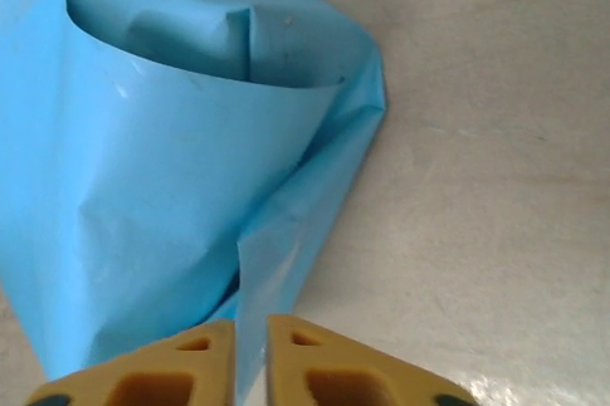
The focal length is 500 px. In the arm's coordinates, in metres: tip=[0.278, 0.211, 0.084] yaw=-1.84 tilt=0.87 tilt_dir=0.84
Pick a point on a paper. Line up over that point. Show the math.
Paper: at (150, 120)
Going straight down, the gripper lands at: (436, 258)
Gap right in the image: about -0.032 m
Gap up in the image: about 0.041 m
Image right, in the arm's axes = (cos(yaw), sin(yaw)) = (cos(-1.84), sin(-1.84)) = (-0.266, -0.964)
Image up, in the arm's axes = (-sin(yaw), cos(yaw)) = (0.964, -0.266)
Move = gap right * image right + gap up * image up = -0.032 * (-0.266, -0.964) + 0.041 * (0.964, -0.266) = (0.048, 0.020) m
Goal = tip + move = (0.278, 0.211) + (0.048, 0.020) = (0.326, 0.231) m
Length of the move = sqrt(0.048^2 + 0.020^2) = 0.052 m
Lined up before the move (within 0.02 m)? 0.052 >= 0.02, so no
